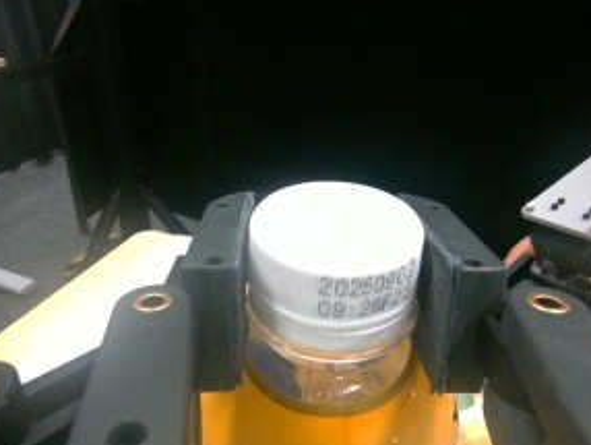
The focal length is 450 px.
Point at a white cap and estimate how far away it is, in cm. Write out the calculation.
Location: (337, 234)
Opposite edges: (251, 267), (418, 267)
Apparent span = 418 - 251 = 167 px
Real span ≈ 3.2 cm
Depth = focal length * real span / apparent span = 450 * 3.2 / 167 = 8.6 cm
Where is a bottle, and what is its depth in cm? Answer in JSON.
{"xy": [333, 423], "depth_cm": 8.8}
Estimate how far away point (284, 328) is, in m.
0.087
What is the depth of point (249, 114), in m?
1.307
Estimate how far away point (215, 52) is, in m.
1.284
